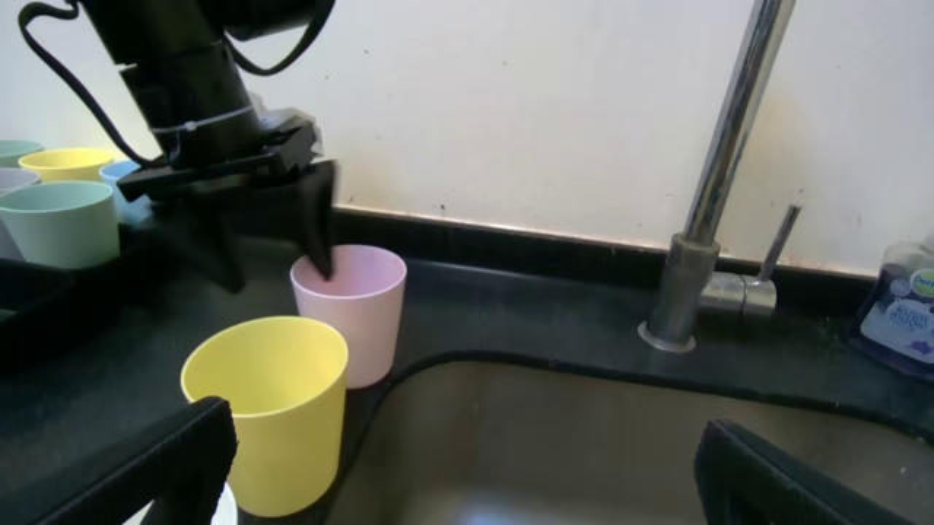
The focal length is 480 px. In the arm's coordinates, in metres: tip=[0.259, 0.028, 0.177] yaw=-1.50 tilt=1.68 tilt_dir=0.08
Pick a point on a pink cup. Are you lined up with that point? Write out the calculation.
Pink cup: at (358, 306)
Where the gripper would land if lowered straight down: below the picture
Gap right in the picture ~ -0.073 m
Gap up in the picture ~ 0.158 m
Picture right, in the arm's axes = (cos(yaw), sin(yaw)) = (cos(-1.50), sin(-1.50)) = (0.071, -0.997)
Picture up, in the arm's axes = (-sin(yaw), cos(yaw)) = (0.997, 0.071)
Move = gap right * picture right + gap up * picture up = -0.073 * (0.071, -0.997) + 0.158 * (0.997, 0.071) = (0.152, 0.084) m
Goal = tip + move = (0.259, 0.028) + (0.152, 0.084) = (0.411, 0.112) m
Length of the move = sqrt(0.152**2 + 0.084**2) = 0.174 m
Lined up (within 0.02 m)? 0.174 >= 0.02, so no
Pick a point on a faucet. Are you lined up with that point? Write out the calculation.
Faucet: at (723, 175)
Where the gripper would land if lowered straight down: below the picture
Gap right in the picture ~ 0.160 m
Gap up in the picture ~ 0.259 m
Picture right, in the arm's axes = (cos(yaw), sin(yaw)) = (cos(-1.50), sin(-1.50)) = (0.071, -0.997)
Picture up, in the arm's axes = (-sin(yaw), cos(yaw)) = (0.997, 0.071)
Move = gap right * picture right + gap up * picture up = 0.160 * (0.071, -0.997) + 0.259 * (0.997, 0.071) = (0.270, -0.141) m
Goal = tip + move = (0.259, 0.028) + (0.270, -0.141) = (0.529, -0.113) m
Length of the move = sqrt(0.270**2 + (-0.141)**2) = 0.305 m
Lined up (within 0.02 m)? 0.305 >= 0.02, so no
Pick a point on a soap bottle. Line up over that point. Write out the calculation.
Soap bottle: at (898, 314)
Where the gripper would land if lowered straight down: below the picture
Gap right in the picture ~ 0.319 m
Gap up in the picture ~ 0.253 m
Picture right, in the arm's axes = (cos(yaw), sin(yaw)) = (cos(-1.50), sin(-1.50)) = (0.071, -0.997)
Picture up, in the arm's axes = (-sin(yaw), cos(yaw)) = (0.997, 0.071)
Move = gap right * picture right + gap up * picture up = 0.319 * (0.071, -0.997) + 0.253 * (0.997, 0.071) = (0.275, -0.300) m
Goal = tip + move = (0.259, 0.028) + (0.275, -0.300) = (0.534, -0.272) m
Length of the move = sqrt(0.275**2 + (-0.300)**2) = 0.407 m
Lined up to begin with (within 0.02 m)? 0.407 >= 0.02, so no
